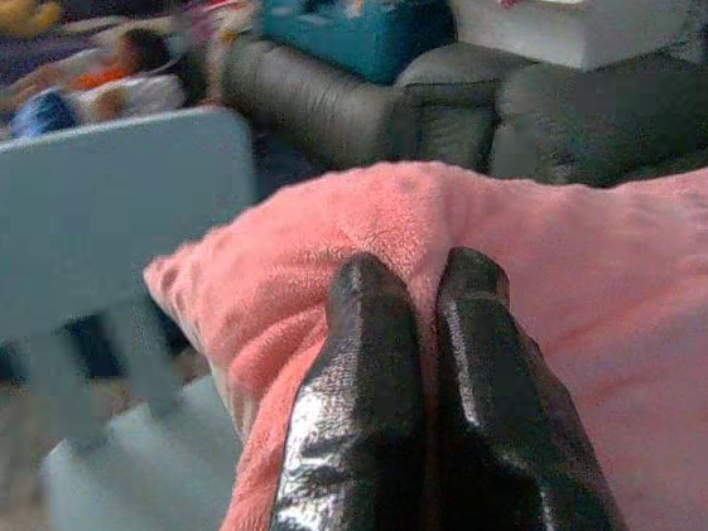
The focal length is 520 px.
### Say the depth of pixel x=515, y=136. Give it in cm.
It's roughly 84.2 cm from the lens.

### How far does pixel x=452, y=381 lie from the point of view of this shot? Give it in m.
Pixel x=452, y=381 sits about 0.066 m away.

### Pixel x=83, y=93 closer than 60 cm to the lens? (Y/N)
N

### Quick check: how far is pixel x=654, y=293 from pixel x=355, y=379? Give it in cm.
Around 8.9 cm, point to point.

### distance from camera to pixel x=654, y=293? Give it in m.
0.116 m.

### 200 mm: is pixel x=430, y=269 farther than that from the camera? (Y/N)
N

